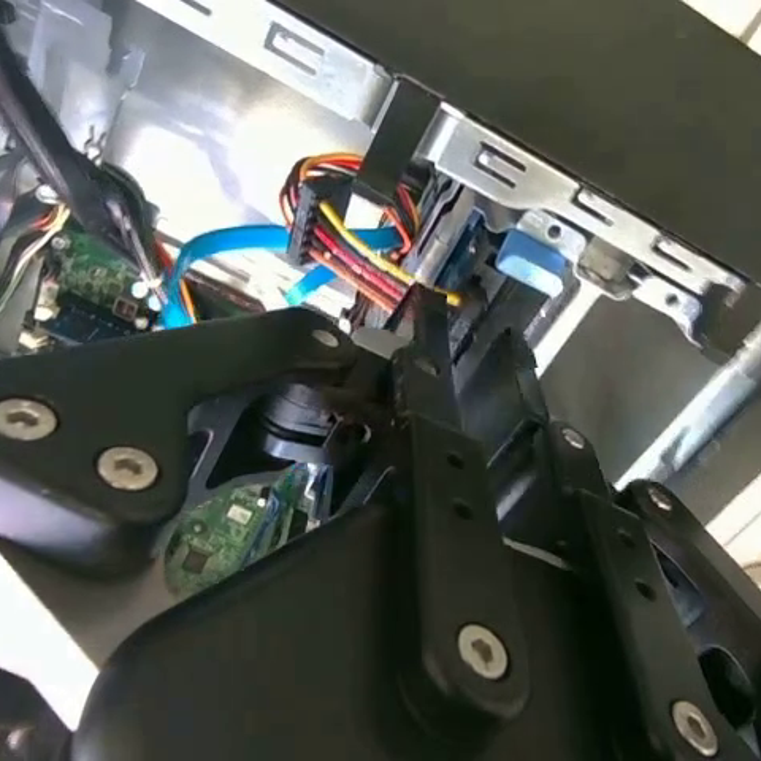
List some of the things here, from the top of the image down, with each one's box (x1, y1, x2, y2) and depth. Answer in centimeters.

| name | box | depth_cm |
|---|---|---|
| silver metal bracket | [141, 0, 393, 125] | 12.1 |
| silver metal bracket | [419, 105, 744, 339] | 15.7 |
| black cable | [101, 163, 165, 279] | 24.0 |
| blue plastic latch | [496, 230, 568, 298] | 15.1 |
| green circuit board | [57, 231, 136, 311] | 31.2 |
| green circuit board | [165, 471, 308, 598] | 40.2 |

